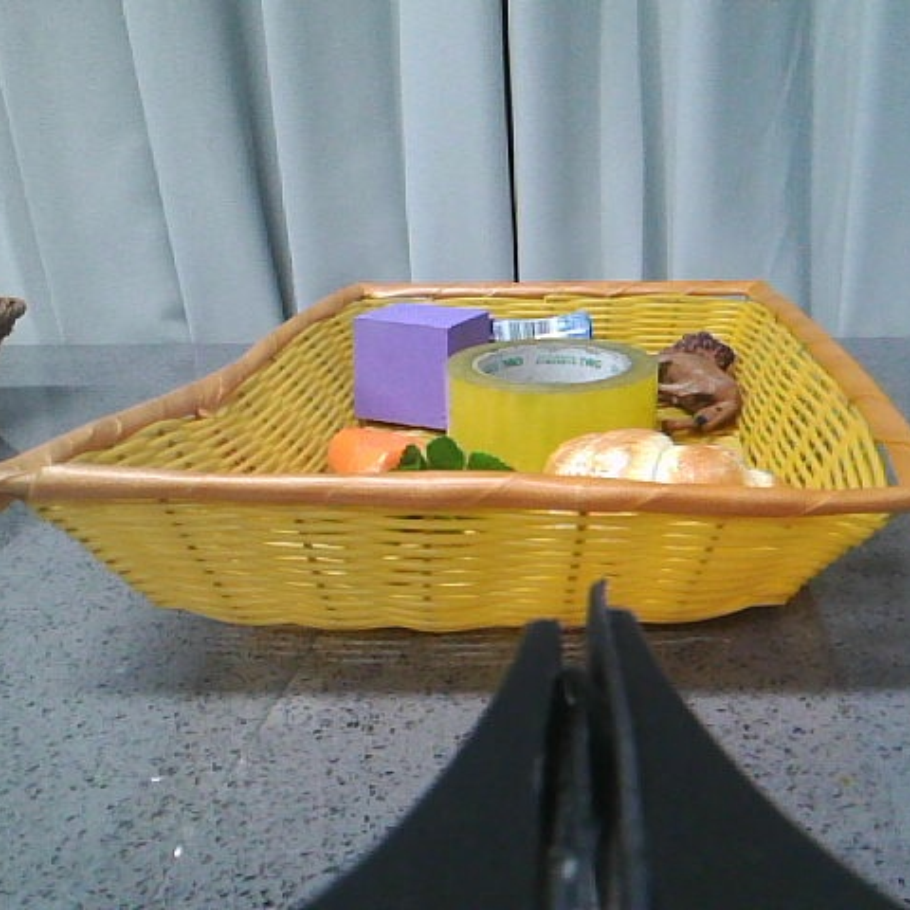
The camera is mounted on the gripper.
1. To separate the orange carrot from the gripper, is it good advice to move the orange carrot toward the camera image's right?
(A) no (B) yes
A
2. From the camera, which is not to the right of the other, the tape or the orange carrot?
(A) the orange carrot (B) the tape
A
